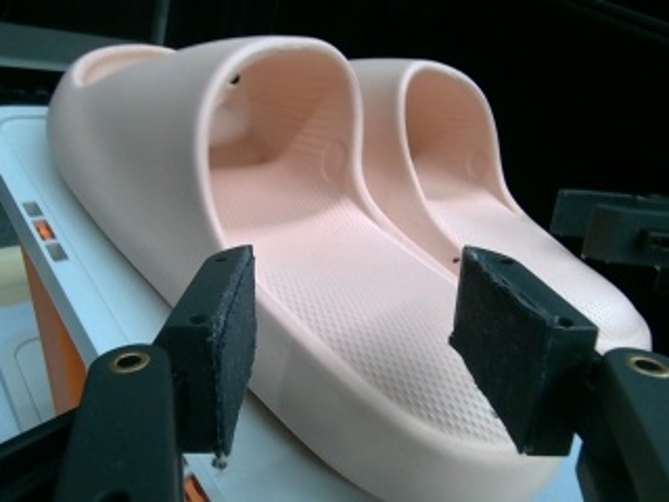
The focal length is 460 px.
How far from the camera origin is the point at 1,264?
0.374m

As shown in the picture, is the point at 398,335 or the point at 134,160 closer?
the point at 398,335

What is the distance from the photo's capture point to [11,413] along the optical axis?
26.6 cm

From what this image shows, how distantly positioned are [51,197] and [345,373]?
0.446ft

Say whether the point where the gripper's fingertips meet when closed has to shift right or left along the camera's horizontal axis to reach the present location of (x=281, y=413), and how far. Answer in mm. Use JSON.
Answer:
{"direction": "left", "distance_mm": 20}

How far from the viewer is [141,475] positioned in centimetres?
4.7

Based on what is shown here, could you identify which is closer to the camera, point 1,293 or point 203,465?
point 203,465

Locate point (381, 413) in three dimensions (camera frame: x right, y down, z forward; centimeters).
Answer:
(1.1, 3.9, 11.1)

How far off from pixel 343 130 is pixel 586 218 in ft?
0.465

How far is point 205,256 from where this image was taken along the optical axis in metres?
0.130

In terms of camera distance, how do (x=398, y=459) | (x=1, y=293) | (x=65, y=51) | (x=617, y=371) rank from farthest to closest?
(x=65, y=51), (x=1, y=293), (x=398, y=459), (x=617, y=371)

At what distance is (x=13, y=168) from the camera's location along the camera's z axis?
17.7 centimetres

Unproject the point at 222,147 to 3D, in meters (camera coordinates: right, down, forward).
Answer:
(-0.056, -0.052, 0.224)

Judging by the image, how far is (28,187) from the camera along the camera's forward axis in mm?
170

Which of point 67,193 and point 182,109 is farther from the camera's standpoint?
point 67,193

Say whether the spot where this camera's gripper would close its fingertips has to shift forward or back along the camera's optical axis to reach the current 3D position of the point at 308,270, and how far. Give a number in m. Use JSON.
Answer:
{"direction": "forward", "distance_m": 0.027}

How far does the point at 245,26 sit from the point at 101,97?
2.349 meters

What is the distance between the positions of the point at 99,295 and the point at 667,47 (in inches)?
51.01

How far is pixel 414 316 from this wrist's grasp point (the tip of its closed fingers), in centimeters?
2.8

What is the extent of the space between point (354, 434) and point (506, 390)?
46 millimetres

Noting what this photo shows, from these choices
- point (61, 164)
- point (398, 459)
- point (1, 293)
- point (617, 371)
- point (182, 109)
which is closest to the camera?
point (617, 371)

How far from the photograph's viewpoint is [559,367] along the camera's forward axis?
7.1 centimetres

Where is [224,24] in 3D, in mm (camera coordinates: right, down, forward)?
(-551, -1138, 2248)

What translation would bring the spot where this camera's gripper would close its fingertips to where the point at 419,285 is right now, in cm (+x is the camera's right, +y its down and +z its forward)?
(2.2, 0.4, 3.8)

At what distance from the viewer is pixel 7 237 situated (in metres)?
1.262

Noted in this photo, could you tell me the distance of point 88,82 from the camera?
191mm
